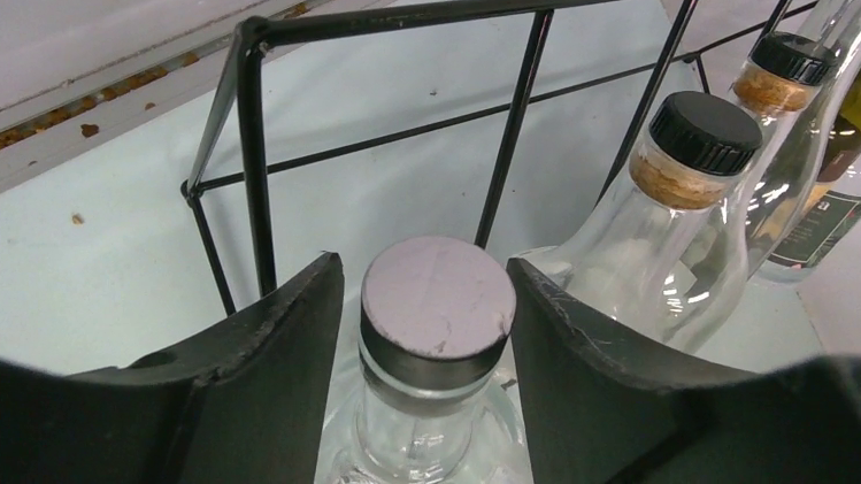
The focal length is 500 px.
In a left-right mirrored copy of the photo, which side of the round cap near column 706, row 133 is the bottle near column 425, row 427 on, left or right?
Right
Reading across the image the way English is read, which one comes later, the bottle near column 425, row 427 or the round cap near column 706, row 133?
The round cap
